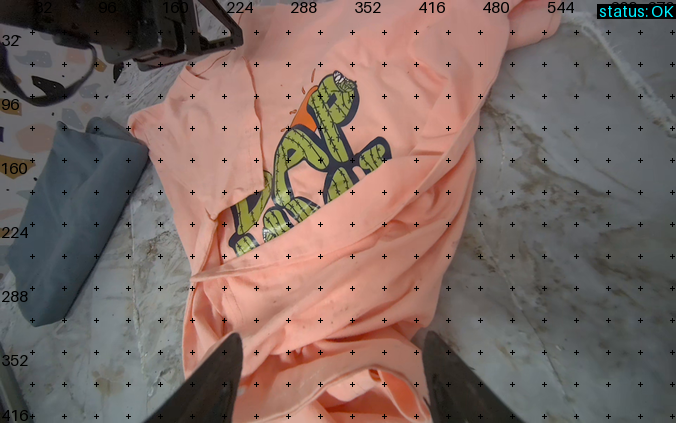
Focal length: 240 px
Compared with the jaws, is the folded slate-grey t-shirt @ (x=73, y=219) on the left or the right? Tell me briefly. I'm going with left.
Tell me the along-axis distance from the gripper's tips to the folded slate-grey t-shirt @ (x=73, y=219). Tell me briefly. It's 224mm.
